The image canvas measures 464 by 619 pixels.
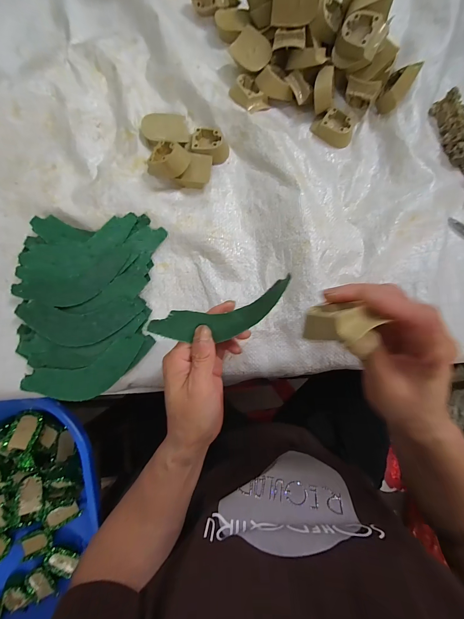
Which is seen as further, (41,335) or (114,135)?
(114,135)

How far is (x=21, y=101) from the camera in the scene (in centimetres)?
32.8

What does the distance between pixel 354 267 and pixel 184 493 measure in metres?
0.314

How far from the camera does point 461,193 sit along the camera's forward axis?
35.9 centimetres

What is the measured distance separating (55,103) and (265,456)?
1.752 ft

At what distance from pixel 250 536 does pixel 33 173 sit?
0.464 m

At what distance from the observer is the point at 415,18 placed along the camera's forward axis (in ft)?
1.278

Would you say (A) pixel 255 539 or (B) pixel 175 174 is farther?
(B) pixel 175 174

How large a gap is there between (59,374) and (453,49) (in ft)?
2.307

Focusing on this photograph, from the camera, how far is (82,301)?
0.295 m

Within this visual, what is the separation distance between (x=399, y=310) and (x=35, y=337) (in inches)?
13.55

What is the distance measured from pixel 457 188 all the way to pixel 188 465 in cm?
47.4

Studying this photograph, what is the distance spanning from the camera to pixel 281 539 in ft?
0.714

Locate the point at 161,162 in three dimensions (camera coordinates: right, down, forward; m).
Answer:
(-0.084, -0.173, 0.310)

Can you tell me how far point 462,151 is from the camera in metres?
0.348

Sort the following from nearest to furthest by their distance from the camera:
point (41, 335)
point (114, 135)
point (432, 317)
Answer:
point (432, 317) < point (41, 335) < point (114, 135)

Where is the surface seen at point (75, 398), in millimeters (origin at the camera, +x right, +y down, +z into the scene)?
(-170, 96, 285)

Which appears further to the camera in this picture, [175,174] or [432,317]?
[175,174]

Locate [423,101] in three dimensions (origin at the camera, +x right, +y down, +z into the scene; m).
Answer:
(0.272, -0.296, 0.373)

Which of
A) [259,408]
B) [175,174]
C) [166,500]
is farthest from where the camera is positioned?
[259,408]

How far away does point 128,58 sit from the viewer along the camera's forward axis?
359 mm

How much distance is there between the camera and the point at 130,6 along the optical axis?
37.4 centimetres

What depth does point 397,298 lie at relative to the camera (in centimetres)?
16.1
